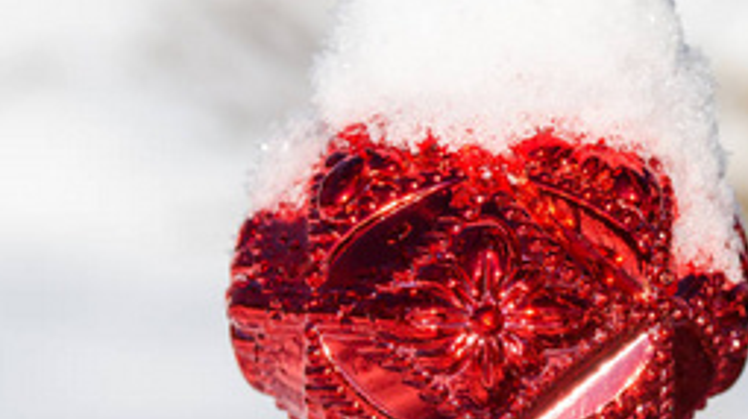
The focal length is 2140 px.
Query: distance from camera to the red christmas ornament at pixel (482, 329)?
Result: It's about 11.3 inches away.
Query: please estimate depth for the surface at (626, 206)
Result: About 11.4 inches from the camera.
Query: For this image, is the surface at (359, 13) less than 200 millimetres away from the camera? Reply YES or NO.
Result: NO
